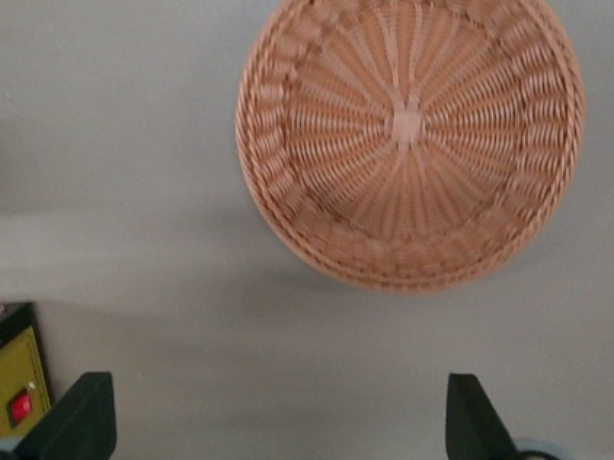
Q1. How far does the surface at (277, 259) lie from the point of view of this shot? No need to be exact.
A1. 0.57 meters.

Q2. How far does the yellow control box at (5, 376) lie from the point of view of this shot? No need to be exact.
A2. 0.53 meters.

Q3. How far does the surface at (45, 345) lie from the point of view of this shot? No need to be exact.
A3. 0.61 meters.

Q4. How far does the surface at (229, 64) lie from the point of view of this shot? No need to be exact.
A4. 0.52 meters.

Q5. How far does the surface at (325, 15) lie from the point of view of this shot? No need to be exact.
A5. 0.47 meters.

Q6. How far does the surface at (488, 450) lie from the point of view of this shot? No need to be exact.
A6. 0.11 meters.

